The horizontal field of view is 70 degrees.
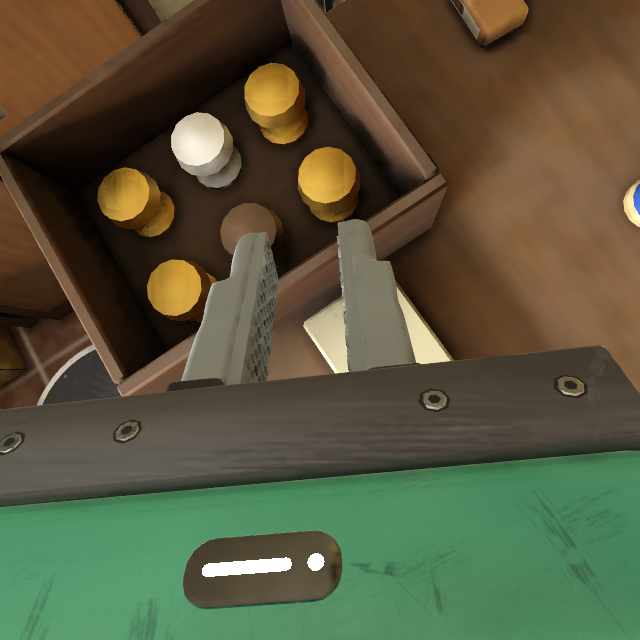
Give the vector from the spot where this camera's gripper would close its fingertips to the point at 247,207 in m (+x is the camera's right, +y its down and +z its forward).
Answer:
(-0.035, -0.038, 0.090)

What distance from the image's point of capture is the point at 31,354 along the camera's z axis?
1.498 m

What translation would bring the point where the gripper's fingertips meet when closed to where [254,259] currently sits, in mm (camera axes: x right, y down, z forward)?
(-16, 5, -20)

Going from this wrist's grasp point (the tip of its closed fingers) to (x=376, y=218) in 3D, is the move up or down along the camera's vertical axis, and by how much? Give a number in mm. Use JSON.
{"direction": "up", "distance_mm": 24}

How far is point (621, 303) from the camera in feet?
0.876

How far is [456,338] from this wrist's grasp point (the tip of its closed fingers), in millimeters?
147

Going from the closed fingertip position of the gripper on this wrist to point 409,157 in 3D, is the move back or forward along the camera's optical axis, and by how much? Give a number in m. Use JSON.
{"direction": "forward", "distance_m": 0.059}

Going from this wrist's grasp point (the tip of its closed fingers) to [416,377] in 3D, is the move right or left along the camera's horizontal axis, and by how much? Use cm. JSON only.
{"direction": "right", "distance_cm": 2.1}

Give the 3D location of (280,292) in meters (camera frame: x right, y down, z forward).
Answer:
(-0.019, -0.013, 0.221)

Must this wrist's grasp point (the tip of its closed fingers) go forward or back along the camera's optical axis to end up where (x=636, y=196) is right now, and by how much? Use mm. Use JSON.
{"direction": "forward", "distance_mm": 98}

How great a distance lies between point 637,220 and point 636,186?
0.020 metres

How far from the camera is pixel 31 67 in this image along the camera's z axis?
27.45 inches

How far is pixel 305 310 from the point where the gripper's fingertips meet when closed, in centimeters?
12.8

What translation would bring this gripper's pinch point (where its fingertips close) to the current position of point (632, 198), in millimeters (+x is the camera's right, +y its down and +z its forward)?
(186, -46, 104)

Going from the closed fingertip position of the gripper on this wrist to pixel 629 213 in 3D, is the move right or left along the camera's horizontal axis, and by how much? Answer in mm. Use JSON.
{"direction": "right", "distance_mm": 186}

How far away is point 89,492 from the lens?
6.8 cm

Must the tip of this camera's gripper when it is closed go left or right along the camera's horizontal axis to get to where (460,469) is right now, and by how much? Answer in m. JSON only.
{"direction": "right", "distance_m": 0.024}

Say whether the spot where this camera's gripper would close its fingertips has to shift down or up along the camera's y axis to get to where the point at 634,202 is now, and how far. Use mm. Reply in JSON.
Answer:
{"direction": "up", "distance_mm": 43}
